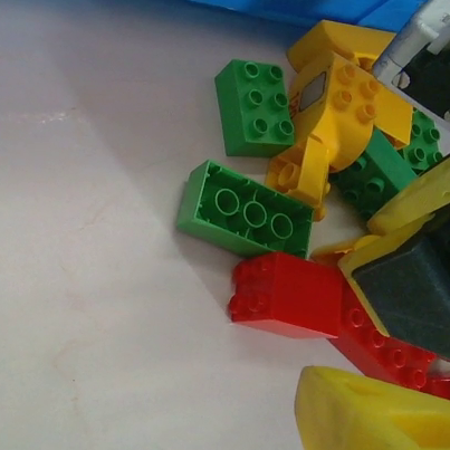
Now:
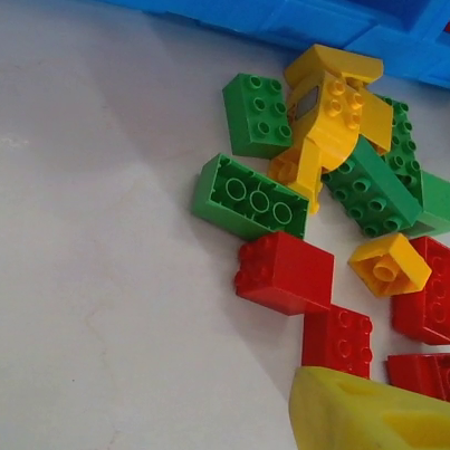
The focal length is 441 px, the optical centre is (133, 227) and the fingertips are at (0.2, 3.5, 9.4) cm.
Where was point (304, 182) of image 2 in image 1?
[308, 188]
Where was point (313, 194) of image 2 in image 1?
[318, 199]
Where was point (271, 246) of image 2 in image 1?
[269, 269]
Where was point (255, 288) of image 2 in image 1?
[251, 318]
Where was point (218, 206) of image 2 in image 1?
[205, 223]
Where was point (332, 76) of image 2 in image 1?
[342, 58]
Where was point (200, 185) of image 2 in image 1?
[187, 196]
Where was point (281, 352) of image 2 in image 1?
[281, 382]
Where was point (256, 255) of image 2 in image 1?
[252, 278]
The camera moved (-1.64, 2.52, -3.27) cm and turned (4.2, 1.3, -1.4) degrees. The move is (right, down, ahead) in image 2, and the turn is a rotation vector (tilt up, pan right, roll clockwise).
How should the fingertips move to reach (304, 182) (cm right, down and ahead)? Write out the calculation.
In image 1: (308, 188)
Lens distortion: small
Corrected for the turn = (308, 188) rotated by (-4.2, -1.3, 1.4) degrees = (296, 225)
Disparity in y = 225 - 182 = 43 px
Pixels from centre = 225 - 227 = -2 px
Depth = (focal length * move down - pixels from centre * move ahead) / disparity = (441 * 2.52 - (-2) * (-3.27)) / 43 = (1111.32 - 6.54) / 43 = 1104.78 / 43 = 25.7 cm
Right of the camera = (x - centre x) * depth / focal length = (304 - 133) * 25.7 / 441 = 10.0 cm
Down from the camera = (y - centre y) * depth / focal length = (182 - 227) * 25.7 / 441 = -2.6 cm
From the fingertips = (right, down, depth) - fingertips = (10.0, -2.6, 25.7) - (0.2, 3.5, 9.4) = (9.8, -6.1, 16.3) cm
Would closing now pinch that exact spot? no
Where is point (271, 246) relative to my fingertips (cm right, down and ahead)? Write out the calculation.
In image 1: (269, 269)
Lens distortion: small
Corrected for the turn = (269, 269) rotated by (-4.2, -1.3, 1.4) degrees = (258, 305)
Disparity in y = 305 - 246 = 59 px
Pixels from centre = 305 - 227 = 78 px
Depth = (focal length * move down - pixels from centre * move ahead) / disparity = (441 * 2.52 - 78 * (-3.27)) / 59 = (1111.32 - (-255.06)) / 59 = 1366.38 / 59 = 23.2 cm
Right of the camera = (x - centre x) * depth / focal length = (271 - 133) * 23.2 / 441 = 7.3 cm
Down from the camera = (y - centre y) * depth / focal length = (246 - 227) * 23.2 / 441 = 1.0 cm
From the fingertips = (right, down, depth) - fingertips = (7.3, 1.0, 23.2) - (0.2, 3.5, 9.4) = (7.1, -2.5, 13.8) cm
Would closing now pinch that exact spot? no
